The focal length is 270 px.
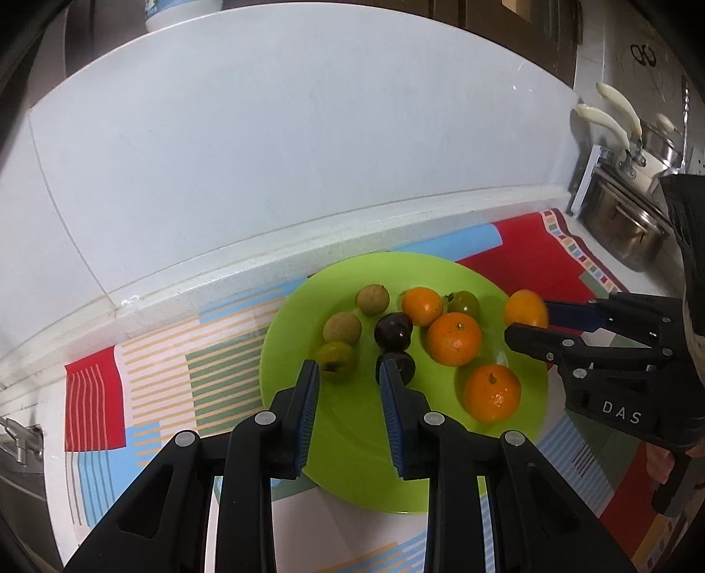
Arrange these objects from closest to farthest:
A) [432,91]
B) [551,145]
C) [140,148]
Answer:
[140,148] → [432,91] → [551,145]

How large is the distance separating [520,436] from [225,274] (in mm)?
222

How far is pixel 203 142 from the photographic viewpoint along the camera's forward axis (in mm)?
140

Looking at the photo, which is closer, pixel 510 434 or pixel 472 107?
pixel 510 434

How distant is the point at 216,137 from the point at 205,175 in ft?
0.09

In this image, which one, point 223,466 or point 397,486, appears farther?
point 397,486

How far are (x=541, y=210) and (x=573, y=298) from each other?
7.08 inches

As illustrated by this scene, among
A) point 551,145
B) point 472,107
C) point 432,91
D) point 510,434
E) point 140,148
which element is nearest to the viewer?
point 510,434

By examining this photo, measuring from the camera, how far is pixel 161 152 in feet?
0.42

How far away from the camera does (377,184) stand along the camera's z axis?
0.23 meters

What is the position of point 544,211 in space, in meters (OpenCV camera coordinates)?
(0.314, -0.141, 0.336)

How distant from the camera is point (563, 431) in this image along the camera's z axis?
0.15 meters

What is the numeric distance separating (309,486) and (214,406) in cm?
9.1

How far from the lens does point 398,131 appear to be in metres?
0.20

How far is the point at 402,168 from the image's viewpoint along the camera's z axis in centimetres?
22.4

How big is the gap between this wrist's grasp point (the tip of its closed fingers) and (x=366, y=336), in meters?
0.08

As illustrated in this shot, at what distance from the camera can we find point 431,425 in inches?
2.97

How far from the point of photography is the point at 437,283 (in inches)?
9.38

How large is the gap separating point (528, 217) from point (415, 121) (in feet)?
0.83

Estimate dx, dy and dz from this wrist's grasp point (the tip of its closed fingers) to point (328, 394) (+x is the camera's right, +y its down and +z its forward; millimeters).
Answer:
(-14, 30, 47)

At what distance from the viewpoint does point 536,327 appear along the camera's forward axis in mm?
132

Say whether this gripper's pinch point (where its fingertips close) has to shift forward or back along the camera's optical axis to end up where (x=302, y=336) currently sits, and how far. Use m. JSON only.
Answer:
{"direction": "forward", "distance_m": 0.070}

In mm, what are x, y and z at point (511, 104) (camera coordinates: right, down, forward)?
(184, -220, 204)

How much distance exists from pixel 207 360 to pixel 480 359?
22.0 centimetres

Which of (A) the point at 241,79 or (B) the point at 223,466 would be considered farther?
(A) the point at 241,79

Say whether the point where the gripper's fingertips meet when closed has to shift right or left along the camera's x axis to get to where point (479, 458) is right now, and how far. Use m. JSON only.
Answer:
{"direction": "right", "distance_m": 0.039}

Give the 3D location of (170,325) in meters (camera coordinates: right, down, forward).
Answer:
(-0.160, 0.023, 0.204)
